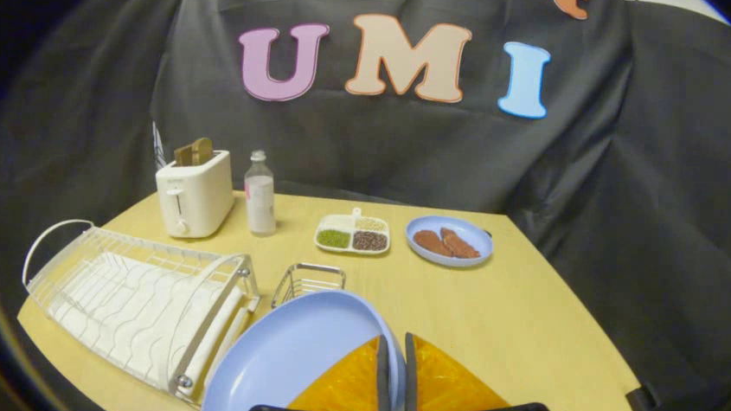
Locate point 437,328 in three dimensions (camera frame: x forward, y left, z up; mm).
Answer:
(383, -105, -214)

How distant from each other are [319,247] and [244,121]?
1.938ft

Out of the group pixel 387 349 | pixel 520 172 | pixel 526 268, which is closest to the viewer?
pixel 387 349

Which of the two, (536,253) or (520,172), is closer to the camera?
(536,253)

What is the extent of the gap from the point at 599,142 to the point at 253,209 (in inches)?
41.30

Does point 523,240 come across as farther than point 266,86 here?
No

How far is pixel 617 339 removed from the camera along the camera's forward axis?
1.769 feet

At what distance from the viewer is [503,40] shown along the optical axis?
0.65 metres

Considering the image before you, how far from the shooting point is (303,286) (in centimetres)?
46.0

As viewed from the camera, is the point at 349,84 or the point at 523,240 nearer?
the point at 523,240

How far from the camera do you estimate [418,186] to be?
0.87 m

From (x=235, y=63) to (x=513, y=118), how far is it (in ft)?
3.01

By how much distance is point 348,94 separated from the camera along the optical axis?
790mm

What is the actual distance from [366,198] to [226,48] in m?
0.80

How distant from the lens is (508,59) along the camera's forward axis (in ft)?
2.22

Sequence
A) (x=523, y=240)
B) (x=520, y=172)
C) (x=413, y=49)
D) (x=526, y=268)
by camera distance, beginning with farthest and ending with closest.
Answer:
(x=520, y=172), (x=413, y=49), (x=523, y=240), (x=526, y=268)

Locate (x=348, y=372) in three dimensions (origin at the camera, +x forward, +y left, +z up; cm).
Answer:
(9.6, 0.9, -7.7)

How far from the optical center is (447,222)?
67.6 cm

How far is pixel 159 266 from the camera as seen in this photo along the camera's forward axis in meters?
0.45

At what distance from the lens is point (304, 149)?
34.35 inches

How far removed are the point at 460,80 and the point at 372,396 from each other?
2.860ft

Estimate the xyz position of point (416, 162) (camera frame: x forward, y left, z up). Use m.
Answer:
(0.847, -0.153, 0.153)

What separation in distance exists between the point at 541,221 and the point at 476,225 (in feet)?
1.11
